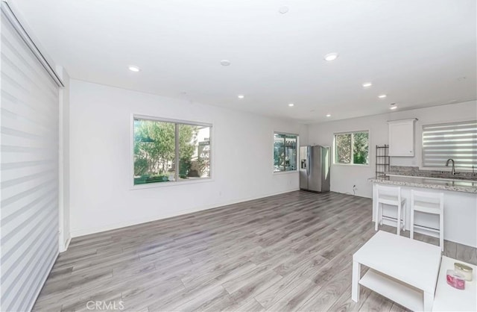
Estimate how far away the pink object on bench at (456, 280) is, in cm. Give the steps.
Opposite edges: (446, 274), (465, 286)
Real span ≈ 18.5 cm
Span in pixels = √((465 − 446)² + (286 − 274)²) = 22 px
Focal length ≈ 190 px
Distance from the camera = focal length × real span ÷ span in pixels = 190 × 18.5 ÷ 22 = 159.8 cm
